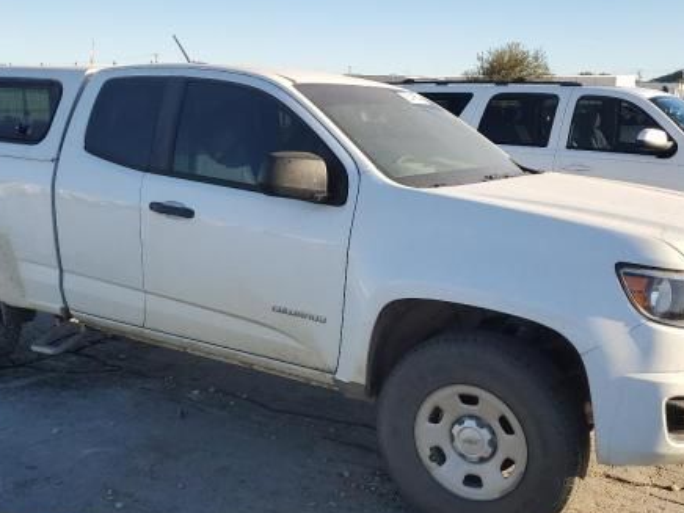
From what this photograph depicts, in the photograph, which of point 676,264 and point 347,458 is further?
point 347,458

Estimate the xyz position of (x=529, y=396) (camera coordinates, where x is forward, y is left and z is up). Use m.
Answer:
(3.25, -0.73, -0.54)

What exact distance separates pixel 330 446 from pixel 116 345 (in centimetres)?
231

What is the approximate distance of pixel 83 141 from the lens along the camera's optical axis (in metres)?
4.71

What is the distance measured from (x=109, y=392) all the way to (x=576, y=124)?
5222 mm

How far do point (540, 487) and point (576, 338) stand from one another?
2.09ft

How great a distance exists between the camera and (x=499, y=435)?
134 inches

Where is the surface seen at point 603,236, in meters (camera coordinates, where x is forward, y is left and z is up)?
(3.18, -0.98, 0.08)

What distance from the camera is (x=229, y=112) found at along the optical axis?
4297mm

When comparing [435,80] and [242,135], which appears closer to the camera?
[242,135]

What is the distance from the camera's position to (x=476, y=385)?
133 inches

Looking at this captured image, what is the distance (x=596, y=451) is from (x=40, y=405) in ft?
10.7

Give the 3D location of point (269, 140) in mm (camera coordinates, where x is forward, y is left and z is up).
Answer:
(4128, 358, 566)

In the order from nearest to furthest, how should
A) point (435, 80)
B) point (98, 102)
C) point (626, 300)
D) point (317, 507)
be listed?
1. point (626, 300)
2. point (317, 507)
3. point (98, 102)
4. point (435, 80)

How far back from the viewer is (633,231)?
10.5 feet

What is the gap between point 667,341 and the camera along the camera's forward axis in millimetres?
3022

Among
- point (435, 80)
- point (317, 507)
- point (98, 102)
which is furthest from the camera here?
point (435, 80)

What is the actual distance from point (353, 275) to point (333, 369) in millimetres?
484

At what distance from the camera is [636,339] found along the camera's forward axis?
3.04 meters

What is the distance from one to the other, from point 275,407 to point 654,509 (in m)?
2.19

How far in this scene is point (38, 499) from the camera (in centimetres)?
375

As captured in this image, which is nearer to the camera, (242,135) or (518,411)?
(518,411)

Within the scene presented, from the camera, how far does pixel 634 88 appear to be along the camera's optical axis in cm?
834
